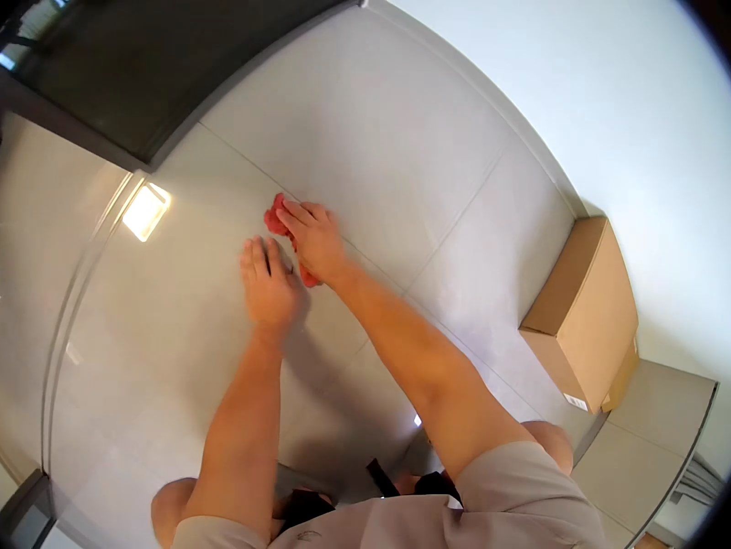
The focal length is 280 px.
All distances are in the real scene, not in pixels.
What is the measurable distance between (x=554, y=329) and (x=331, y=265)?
1.719 ft

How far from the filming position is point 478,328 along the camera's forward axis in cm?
60.8

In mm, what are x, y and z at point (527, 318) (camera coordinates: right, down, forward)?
(416, 110, 625)

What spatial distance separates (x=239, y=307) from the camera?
471 mm

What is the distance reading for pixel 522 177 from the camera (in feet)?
2.02

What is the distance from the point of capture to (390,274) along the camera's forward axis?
21.94 inches

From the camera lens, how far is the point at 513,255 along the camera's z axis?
24.61 inches

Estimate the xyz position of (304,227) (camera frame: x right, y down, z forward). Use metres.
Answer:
(-0.099, -0.077, 0.450)

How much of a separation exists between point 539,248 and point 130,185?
99.2 cm

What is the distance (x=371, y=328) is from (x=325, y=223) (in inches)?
7.77

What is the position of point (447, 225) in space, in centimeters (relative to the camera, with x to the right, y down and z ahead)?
(17.8, -10.5, 58.1)

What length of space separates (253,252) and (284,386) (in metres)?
0.27

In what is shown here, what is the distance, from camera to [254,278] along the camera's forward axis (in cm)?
46.0

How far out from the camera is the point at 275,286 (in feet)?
1.52

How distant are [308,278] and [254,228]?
0.14 m

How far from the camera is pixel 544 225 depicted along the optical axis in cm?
64.4

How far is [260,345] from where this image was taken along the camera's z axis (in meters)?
0.41
